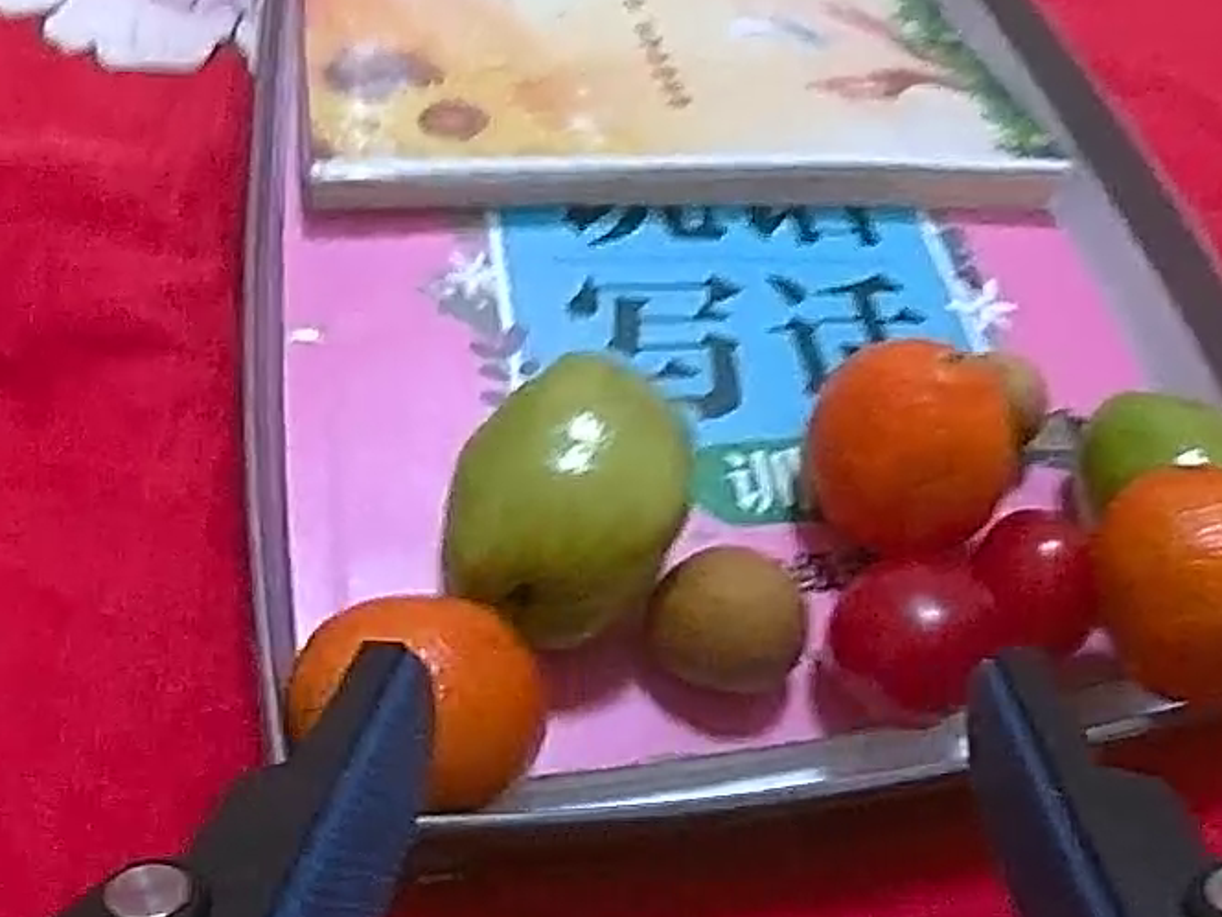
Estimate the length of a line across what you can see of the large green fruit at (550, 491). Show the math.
Physical size ≈ 3.7 cm
Endpoints: (462, 447), (669, 551)
Size in the image = √((669 − 462)² + (551 − 447)²) = 232 px
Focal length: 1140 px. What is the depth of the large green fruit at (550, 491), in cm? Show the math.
Depth = focal length × physical size ÷ size in the image = 1140 × 3.7 ÷ 232 = 18.2 cm
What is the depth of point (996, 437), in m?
0.206
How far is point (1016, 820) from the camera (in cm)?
9.4
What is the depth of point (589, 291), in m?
0.249
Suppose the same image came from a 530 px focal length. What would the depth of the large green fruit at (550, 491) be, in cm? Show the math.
Depth = focal length × physical size ÷ size in the image = 530 × 3.7 ÷ 232 = 8.5 cm
